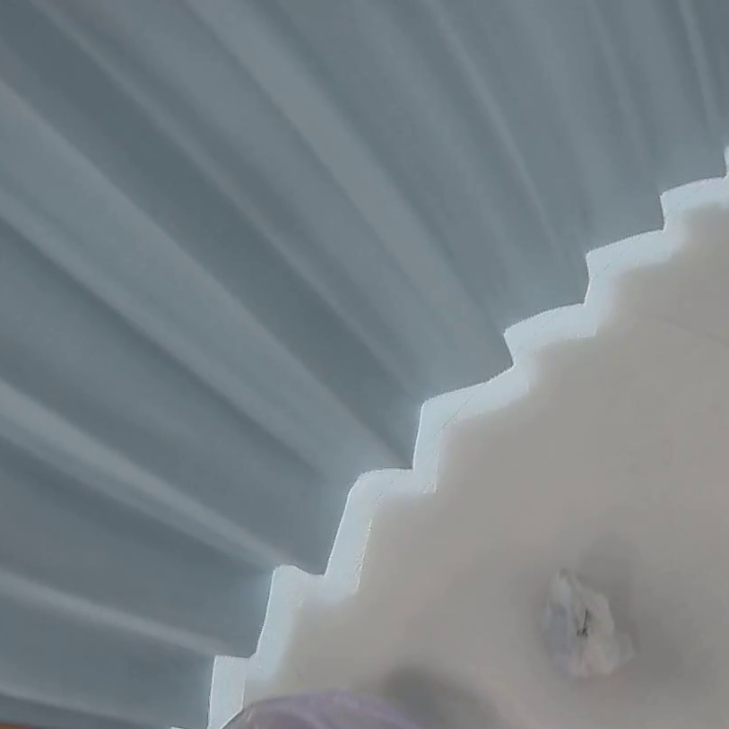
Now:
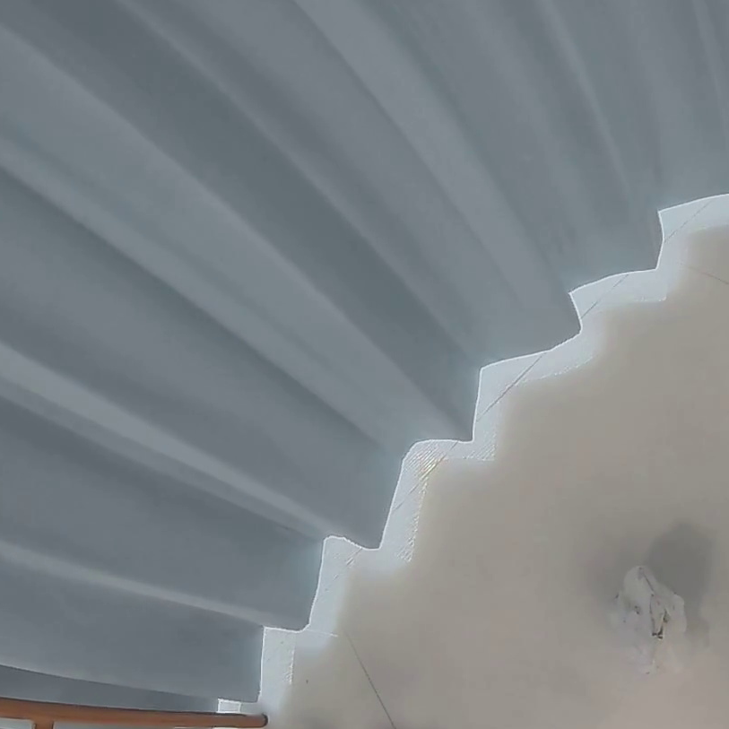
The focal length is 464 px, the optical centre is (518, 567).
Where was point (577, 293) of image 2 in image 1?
[509, 332]
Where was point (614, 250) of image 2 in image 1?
[543, 291]
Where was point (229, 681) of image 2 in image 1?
[179, 711]
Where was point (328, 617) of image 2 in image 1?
[276, 645]
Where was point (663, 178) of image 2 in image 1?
[588, 223]
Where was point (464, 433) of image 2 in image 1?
[405, 464]
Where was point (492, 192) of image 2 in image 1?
[423, 235]
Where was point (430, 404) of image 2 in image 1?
[374, 438]
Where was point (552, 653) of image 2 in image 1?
[490, 666]
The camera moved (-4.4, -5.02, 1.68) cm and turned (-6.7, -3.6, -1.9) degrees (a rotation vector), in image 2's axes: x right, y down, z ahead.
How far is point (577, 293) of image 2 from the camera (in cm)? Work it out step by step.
Same point in image 1: (509, 332)
Lens distortion: too large to triangulate
Estimated depth ≈ 69.3 cm
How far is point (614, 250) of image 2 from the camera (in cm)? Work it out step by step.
Same point in image 1: (543, 291)
Lens distortion: too large to triangulate
Estimated depth ≈ 60.5 cm
